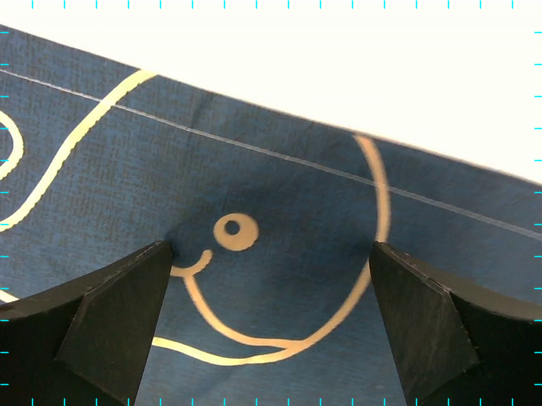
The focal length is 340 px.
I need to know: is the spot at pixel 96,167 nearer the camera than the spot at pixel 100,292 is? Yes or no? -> no
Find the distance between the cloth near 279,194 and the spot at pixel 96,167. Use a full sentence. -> Going straight from the cloth near 279,194 to the spot at pixel 96,167 covers 8.0 cm.
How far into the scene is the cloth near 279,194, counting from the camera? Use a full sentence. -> Seen from the camera, the cloth near 279,194 lies at a depth of 14.6 cm.
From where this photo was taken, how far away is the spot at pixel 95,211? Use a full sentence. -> The photo places the spot at pixel 95,211 at a depth of 14.7 cm.
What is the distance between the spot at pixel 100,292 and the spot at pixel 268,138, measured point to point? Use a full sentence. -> The 3D distance between the spot at pixel 100,292 and the spot at pixel 268,138 comes to 8.6 cm.
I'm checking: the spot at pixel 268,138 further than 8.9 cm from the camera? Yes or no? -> yes
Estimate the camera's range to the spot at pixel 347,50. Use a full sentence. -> Along the camera's viewing axis, the spot at pixel 347,50 is 13.6 cm out.
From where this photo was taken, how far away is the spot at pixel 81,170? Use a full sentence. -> Along the camera's viewing axis, the spot at pixel 81,170 is 14.3 cm out.
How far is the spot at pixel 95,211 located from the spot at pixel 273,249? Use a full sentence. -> In the real scene, the spot at pixel 95,211 and the spot at pixel 273,249 are separated by 8.1 cm, point to point.
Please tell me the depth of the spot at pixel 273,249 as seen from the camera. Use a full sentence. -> The distance from the camera to the spot at pixel 273,249 is 15.1 cm.
